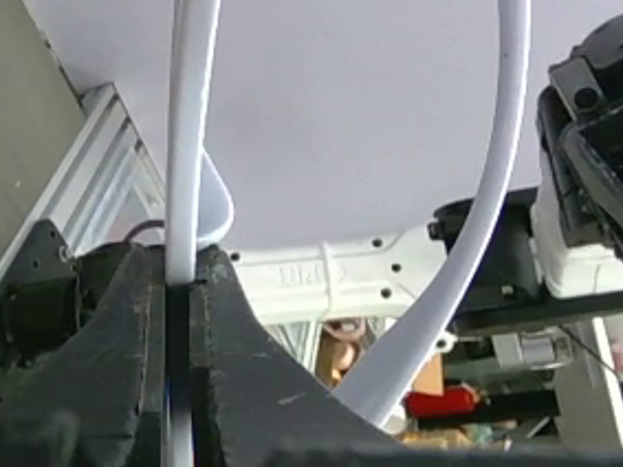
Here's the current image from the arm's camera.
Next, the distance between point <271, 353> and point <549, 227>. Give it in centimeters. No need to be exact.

About 46 cm apart.

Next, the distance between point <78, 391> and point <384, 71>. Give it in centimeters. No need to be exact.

About 78 cm apart.

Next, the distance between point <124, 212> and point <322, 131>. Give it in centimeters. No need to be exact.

About 22 cm apart.

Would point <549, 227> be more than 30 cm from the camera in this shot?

Yep

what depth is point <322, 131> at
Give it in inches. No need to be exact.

It's about 35 in away.

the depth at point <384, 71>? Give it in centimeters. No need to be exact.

Estimated at 84 cm.

